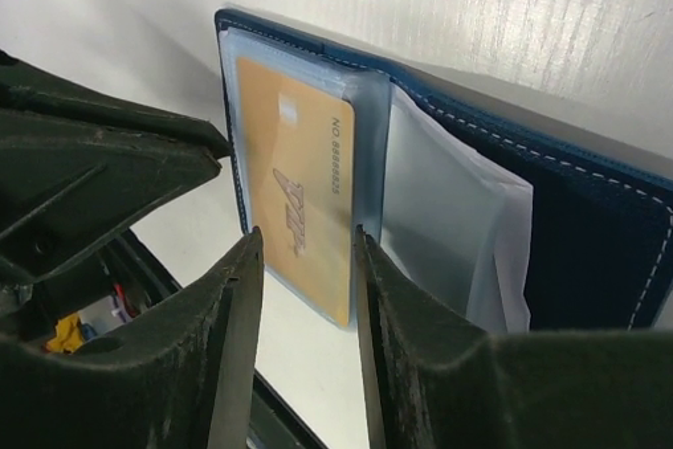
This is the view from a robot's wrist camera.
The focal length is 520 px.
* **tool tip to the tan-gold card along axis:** 3.0 cm
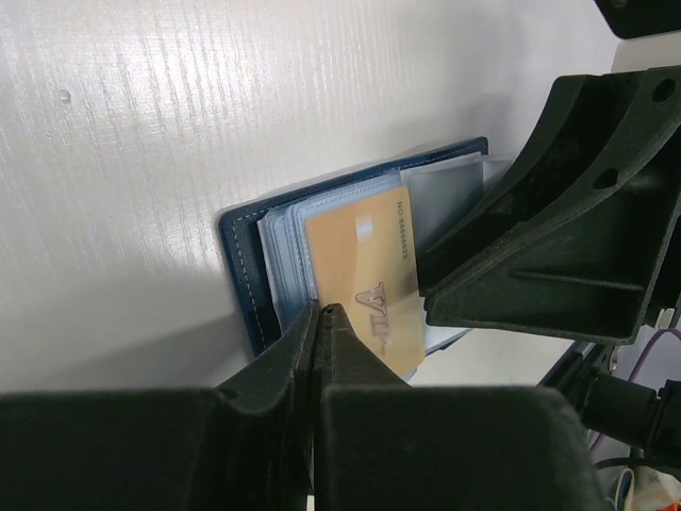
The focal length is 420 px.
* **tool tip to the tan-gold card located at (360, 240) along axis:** 2.6 cm
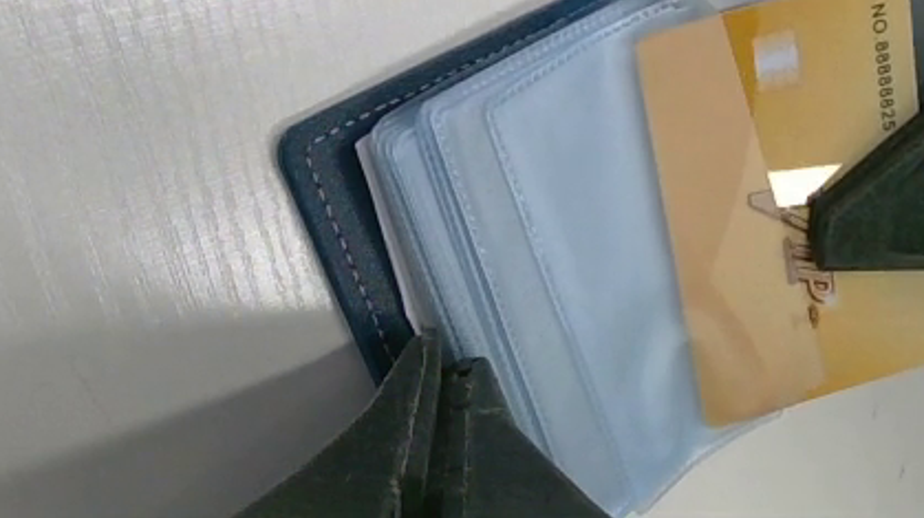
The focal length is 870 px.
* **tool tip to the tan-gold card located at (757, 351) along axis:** 2.4 cm
